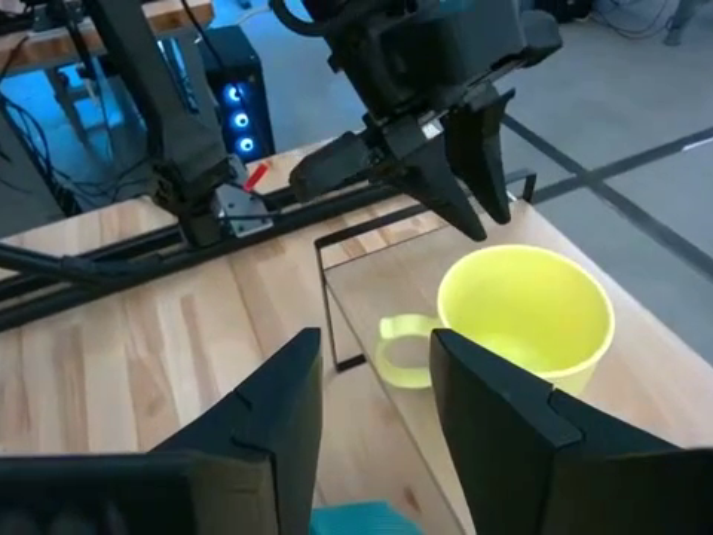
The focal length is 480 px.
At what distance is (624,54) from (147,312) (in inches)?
124.54

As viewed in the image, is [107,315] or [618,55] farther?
[618,55]

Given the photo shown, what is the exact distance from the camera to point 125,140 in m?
2.426

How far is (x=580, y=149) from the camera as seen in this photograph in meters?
2.209

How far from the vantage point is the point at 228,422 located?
2.49 inches

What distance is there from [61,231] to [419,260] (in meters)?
0.560

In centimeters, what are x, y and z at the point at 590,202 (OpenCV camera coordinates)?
(93.7, -26.0, 195.7)

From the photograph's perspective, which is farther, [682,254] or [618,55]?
[618,55]

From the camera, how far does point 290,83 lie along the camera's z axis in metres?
2.843

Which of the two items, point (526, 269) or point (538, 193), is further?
point (538, 193)

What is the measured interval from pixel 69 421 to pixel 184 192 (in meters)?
0.263

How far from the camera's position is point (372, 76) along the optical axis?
26.9 cm

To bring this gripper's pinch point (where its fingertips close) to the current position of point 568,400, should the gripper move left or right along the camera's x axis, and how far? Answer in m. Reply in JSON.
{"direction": "right", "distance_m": 0.025}

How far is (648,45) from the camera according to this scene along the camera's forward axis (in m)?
2.891

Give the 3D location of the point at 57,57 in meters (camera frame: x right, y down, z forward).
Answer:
(-0.808, -0.567, 1.265)

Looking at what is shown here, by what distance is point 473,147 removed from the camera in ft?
0.989

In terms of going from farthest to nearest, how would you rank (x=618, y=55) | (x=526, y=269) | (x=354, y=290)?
(x=618, y=55)
(x=354, y=290)
(x=526, y=269)

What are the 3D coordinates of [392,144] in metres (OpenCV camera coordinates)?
(0.020, -0.068, 0.268)

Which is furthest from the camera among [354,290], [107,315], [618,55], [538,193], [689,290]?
[618,55]

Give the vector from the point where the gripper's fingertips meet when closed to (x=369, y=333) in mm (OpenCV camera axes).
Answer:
(2, 30, 243)

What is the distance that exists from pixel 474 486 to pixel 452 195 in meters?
0.223

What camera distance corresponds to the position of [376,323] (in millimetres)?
359

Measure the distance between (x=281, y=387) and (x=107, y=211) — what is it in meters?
0.739

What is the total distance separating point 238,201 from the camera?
0.636 metres

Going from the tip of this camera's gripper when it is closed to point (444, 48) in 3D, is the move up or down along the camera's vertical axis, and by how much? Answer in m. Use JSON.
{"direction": "up", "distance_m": 0.123}

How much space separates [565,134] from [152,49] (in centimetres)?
222.5

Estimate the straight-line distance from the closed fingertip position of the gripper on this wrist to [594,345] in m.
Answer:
0.173
